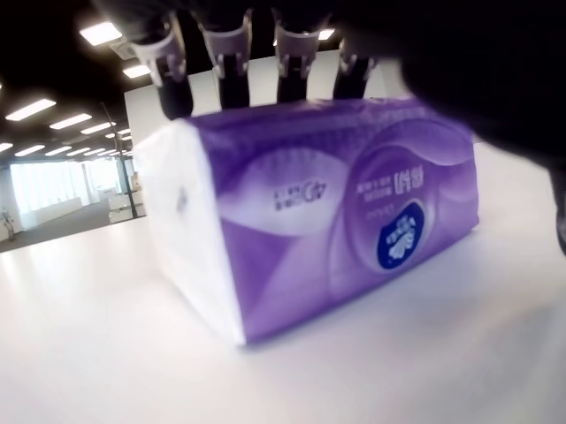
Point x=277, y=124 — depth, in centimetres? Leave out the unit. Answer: 9.3
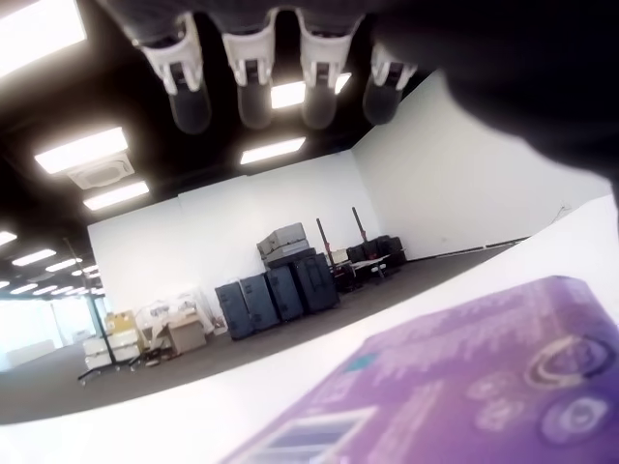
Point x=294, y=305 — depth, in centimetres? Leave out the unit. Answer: 532.2
